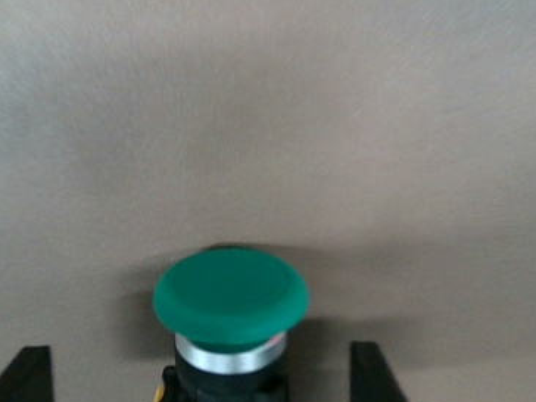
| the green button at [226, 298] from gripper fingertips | 1.4 inches. |
